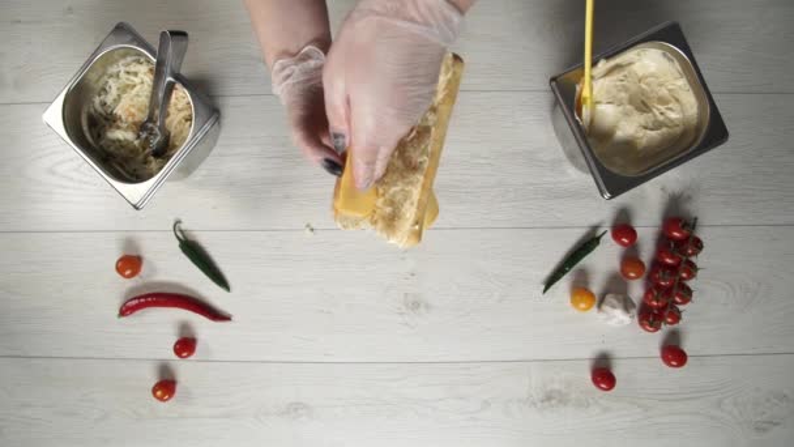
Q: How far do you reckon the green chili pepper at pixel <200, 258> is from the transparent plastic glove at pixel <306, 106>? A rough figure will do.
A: approx. 250 mm
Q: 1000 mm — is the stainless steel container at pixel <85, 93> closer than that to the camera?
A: yes
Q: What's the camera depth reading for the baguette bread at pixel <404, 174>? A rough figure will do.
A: approx. 659 mm
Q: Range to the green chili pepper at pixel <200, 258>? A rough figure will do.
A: approx. 786 mm
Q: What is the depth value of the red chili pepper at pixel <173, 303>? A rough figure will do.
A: approx. 784 mm
